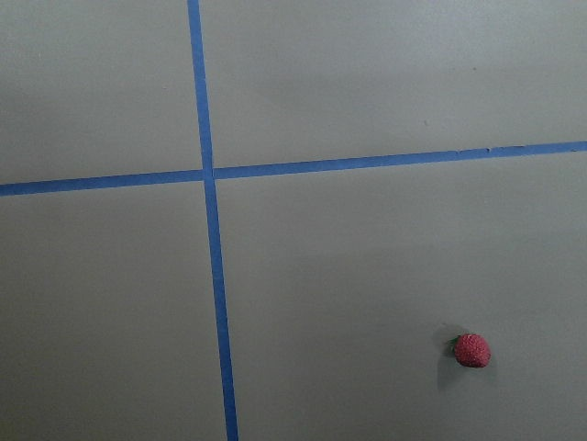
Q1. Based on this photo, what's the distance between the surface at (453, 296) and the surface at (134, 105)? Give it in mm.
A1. About 338 mm apart.

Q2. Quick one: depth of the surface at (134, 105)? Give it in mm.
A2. It's about 371 mm away.

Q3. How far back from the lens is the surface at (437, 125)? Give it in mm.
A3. Looks like 402 mm.

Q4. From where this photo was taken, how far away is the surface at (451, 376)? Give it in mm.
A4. It's roughly 403 mm from the lens.

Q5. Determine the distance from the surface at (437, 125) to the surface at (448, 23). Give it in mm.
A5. approx 98 mm

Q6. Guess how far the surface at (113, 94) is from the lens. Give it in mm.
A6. It's about 369 mm away.

